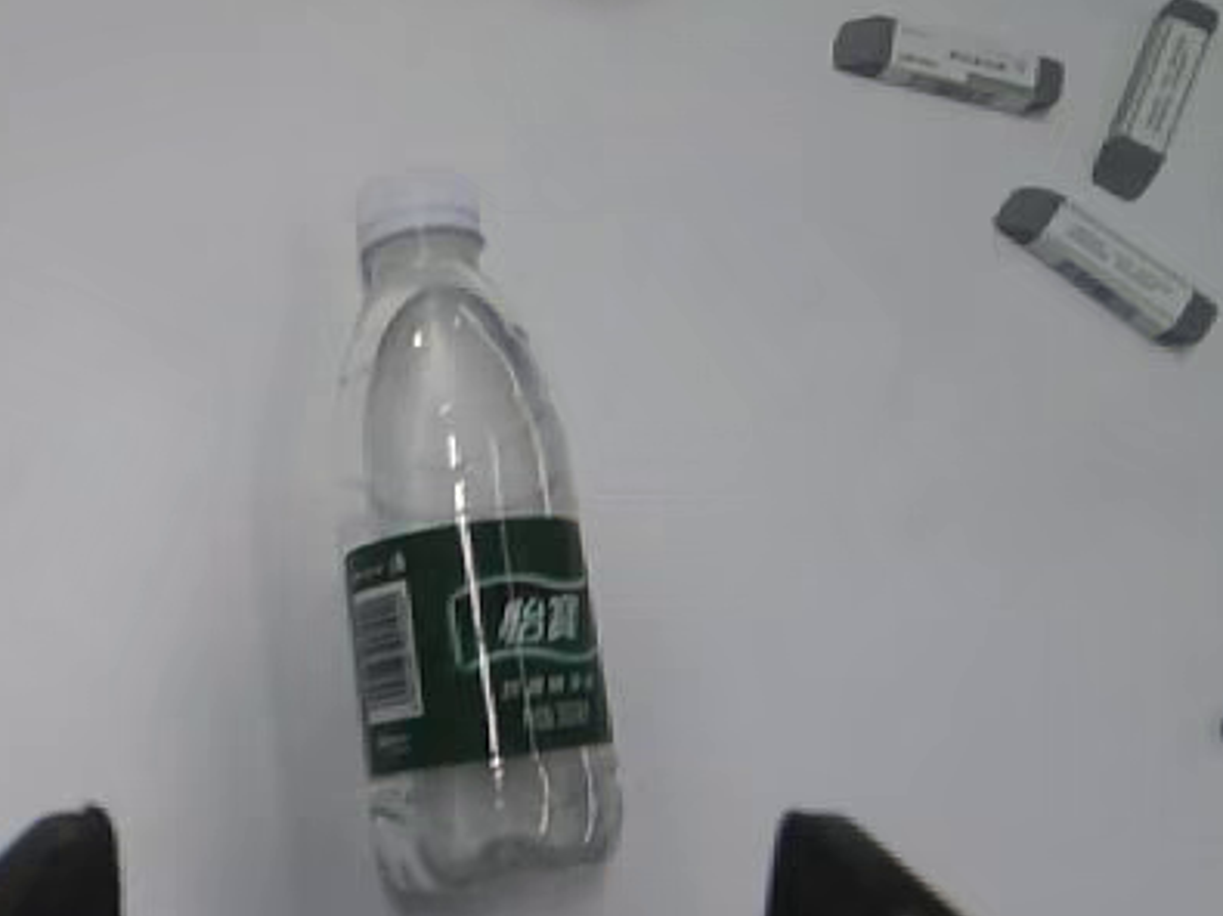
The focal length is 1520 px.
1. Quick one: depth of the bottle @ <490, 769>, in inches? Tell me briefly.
The bottle @ <490, 769> is at a depth of 13.3 in.
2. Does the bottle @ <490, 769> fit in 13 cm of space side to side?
yes
